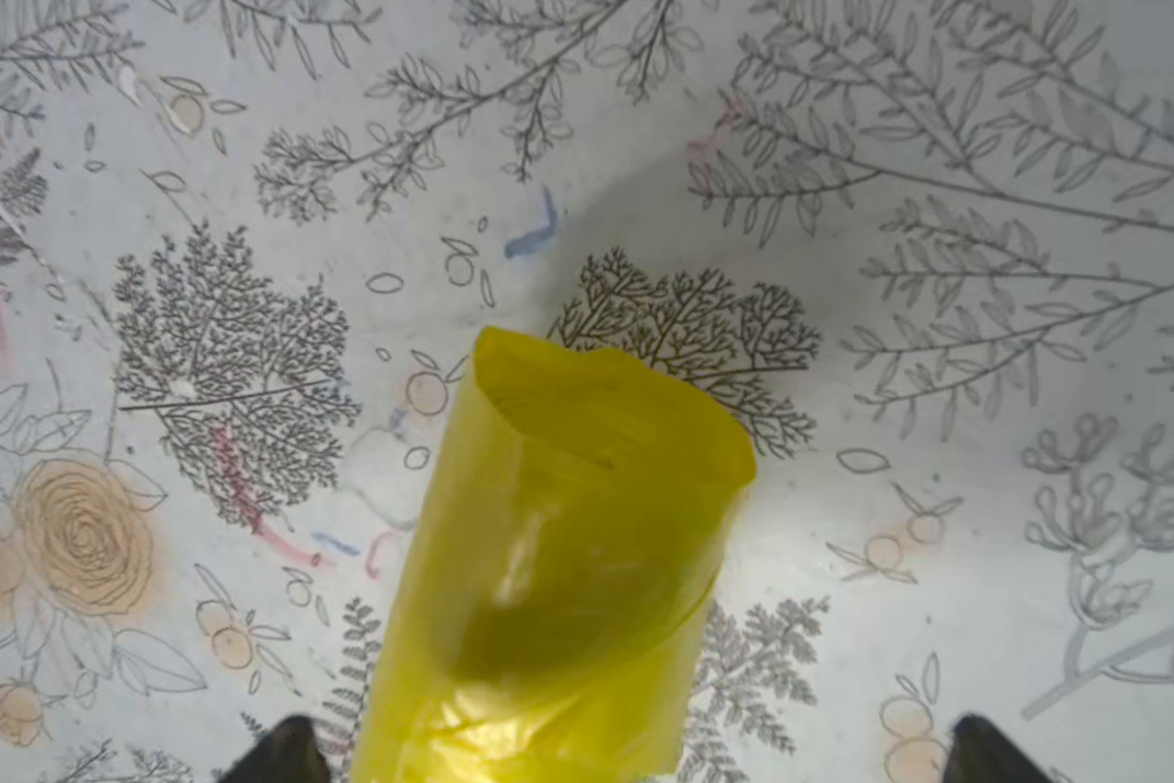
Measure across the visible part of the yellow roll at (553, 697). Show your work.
Real size ≈ 5.0 cm
Edges: (381, 651), (682, 733)
Size in pixels = √((682 − 381)² + (733 − 651)²) = 312 px
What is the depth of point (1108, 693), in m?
0.138
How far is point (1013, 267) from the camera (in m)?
0.127
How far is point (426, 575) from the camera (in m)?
0.112
